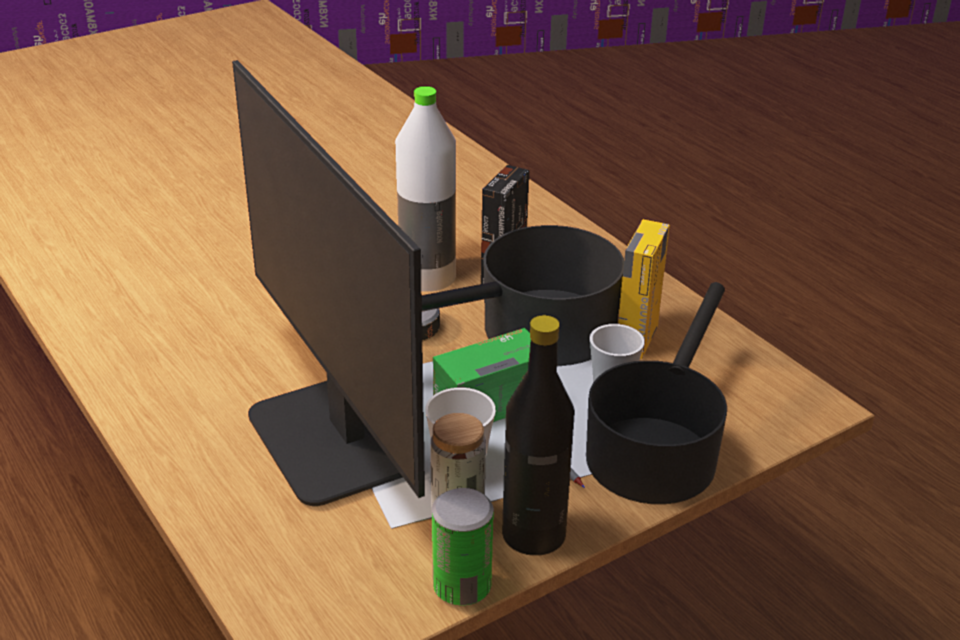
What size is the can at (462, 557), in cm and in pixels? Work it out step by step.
Physical span ≈ 13.2 cm
Endpoints: (462, 488), (462, 605)
Apparent span = 605 − 488 = 117 px
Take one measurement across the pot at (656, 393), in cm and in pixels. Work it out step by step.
Physical span ≈ 16.5 cm
Endpoints: (589, 393), (722, 393)
Apparent span = 722 − 589 = 133 px
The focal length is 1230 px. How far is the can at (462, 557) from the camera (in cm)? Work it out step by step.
Depth = focal length × physical span ÷ apparent span = 1230 × 13.2 ÷ 117 = 138.8 cm
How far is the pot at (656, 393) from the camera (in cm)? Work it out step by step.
Depth = focal length × physical span ÷ apparent span = 1230 × 16.5 ÷ 133 = 152.6 cm
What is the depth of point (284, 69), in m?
2.58
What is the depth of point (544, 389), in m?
1.31
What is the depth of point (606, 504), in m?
1.50
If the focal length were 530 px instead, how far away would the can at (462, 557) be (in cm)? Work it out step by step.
Depth = focal length × physical span ÷ apparent span = 530 × 13.2 ÷ 117 = 59.8 cm
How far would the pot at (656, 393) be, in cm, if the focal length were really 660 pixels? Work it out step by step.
Depth = focal length × physical span ÷ apparent span = 660 × 16.5 ÷ 133 = 81.9 cm
